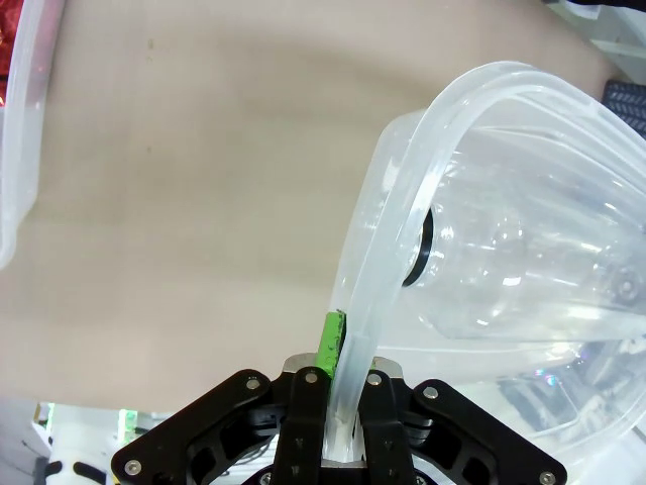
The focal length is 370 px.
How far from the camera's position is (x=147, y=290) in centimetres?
34.1

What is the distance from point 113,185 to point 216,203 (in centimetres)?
9.8

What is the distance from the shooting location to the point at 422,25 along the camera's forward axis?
0.298 metres

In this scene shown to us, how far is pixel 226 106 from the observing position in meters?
0.288

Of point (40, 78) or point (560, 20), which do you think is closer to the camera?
point (40, 78)

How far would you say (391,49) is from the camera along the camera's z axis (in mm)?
302

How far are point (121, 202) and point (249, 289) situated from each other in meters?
0.157

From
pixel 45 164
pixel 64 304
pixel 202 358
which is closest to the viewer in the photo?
pixel 45 164

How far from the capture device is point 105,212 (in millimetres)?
295

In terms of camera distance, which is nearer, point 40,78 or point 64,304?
point 40,78

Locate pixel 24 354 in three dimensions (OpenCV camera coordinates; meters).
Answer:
(-0.363, 0.129, 0.325)

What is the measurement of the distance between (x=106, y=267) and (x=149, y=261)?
0.154 ft

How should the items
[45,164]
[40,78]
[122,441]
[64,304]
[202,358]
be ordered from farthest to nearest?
1. [122,441]
2. [202,358]
3. [64,304]
4. [45,164]
5. [40,78]

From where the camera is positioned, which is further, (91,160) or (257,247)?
(257,247)

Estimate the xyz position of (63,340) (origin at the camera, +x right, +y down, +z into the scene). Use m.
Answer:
(-0.297, 0.105, 0.334)

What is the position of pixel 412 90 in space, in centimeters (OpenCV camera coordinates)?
(8.6, -15.3, 32.6)

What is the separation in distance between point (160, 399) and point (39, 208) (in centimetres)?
27.7

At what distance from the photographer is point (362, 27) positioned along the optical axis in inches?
11.28

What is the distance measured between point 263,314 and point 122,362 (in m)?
0.181

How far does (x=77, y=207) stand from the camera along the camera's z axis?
283mm

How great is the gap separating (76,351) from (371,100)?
0.420 metres

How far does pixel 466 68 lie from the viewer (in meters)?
0.329

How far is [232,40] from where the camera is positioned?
0.264 metres
